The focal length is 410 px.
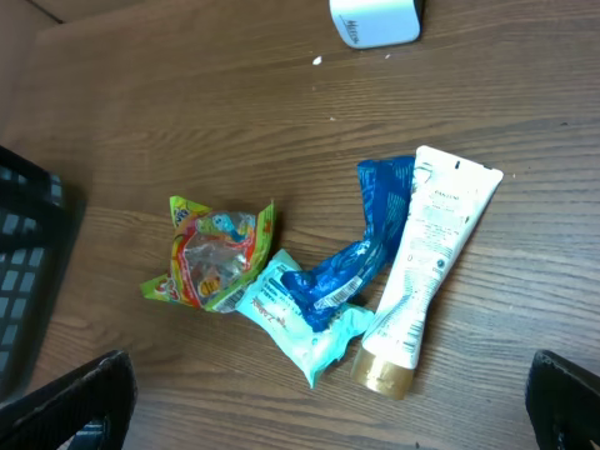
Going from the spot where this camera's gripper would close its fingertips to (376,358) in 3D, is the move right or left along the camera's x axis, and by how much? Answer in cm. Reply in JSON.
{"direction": "right", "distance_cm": 5.3}

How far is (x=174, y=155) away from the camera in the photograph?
0.58m

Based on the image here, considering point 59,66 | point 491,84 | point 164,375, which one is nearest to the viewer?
point 491,84

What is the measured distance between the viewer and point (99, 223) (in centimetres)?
62.9

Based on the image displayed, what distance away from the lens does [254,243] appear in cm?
42.9

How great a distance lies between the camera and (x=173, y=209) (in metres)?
0.49

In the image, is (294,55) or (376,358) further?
(294,55)

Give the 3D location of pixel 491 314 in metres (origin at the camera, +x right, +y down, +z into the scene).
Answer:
(0.159, 0.074, 0.323)

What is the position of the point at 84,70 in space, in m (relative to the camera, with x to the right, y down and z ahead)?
(-0.396, -0.285, 0.771)

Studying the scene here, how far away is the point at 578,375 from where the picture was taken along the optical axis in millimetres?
74

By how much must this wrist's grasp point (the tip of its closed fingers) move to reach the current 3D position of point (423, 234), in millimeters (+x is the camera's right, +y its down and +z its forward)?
(94, -27, 229)

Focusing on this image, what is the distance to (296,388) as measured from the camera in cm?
39.8

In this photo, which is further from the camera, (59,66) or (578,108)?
(59,66)

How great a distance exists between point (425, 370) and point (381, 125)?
244 mm

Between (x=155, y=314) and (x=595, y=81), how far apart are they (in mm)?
529

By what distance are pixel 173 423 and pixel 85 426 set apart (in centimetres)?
44.0

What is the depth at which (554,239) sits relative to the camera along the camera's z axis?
1.024ft

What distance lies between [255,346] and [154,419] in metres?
0.16

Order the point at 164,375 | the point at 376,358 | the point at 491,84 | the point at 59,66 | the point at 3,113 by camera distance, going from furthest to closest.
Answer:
the point at 3,113
the point at 59,66
the point at 164,375
the point at 491,84
the point at 376,358

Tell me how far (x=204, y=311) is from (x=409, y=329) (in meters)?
0.27

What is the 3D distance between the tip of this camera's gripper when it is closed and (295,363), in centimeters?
29.0

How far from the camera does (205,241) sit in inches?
17.33

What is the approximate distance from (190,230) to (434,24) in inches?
13.43

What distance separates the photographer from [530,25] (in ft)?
1.19

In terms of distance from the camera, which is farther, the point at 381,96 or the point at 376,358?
the point at 381,96

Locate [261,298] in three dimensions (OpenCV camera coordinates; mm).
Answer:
(-36, 71, 400)

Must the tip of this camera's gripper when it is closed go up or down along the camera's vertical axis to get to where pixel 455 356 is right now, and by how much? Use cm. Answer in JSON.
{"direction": "down", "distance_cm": 7.6}
